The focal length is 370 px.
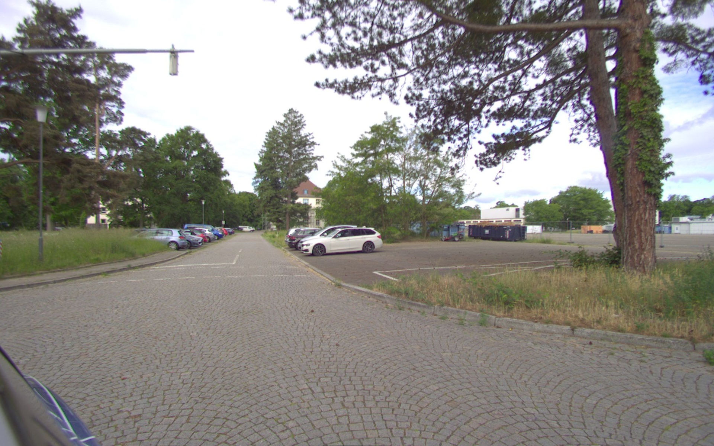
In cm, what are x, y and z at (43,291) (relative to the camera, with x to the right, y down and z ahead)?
(-732, 163, 883)

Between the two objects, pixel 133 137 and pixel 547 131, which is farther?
pixel 133 137

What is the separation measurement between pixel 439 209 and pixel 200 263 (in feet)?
71.0

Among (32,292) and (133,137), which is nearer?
(32,292)

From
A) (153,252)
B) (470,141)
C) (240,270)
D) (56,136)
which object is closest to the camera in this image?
(240,270)

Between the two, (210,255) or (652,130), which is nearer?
(652,130)

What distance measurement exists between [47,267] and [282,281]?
8.33 m

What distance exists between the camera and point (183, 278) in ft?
34.4

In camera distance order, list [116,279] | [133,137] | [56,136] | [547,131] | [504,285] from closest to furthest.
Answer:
1. [504,285]
2. [116,279]
3. [547,131]
4. [56,136]
5. [133,137]

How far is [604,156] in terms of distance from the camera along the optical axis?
32.9 feet

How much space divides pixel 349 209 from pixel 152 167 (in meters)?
61.7

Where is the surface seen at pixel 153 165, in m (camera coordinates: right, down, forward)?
(-41.27, -11.33, 77.35)

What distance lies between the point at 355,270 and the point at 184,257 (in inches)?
458

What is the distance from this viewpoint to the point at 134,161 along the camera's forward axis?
65.8 meters

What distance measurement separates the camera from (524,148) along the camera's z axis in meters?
15.4

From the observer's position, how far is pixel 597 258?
32.5 feet

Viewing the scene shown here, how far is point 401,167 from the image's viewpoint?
33711mm

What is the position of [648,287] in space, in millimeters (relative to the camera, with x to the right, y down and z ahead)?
(5391, 1158, 6729)

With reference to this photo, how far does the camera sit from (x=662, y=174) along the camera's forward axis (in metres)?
8.35

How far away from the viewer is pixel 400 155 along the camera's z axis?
3358cm

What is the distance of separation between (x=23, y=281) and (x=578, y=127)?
19764 millimetres

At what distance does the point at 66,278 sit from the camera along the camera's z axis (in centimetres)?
1119

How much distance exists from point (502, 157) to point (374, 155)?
1716 centimetres
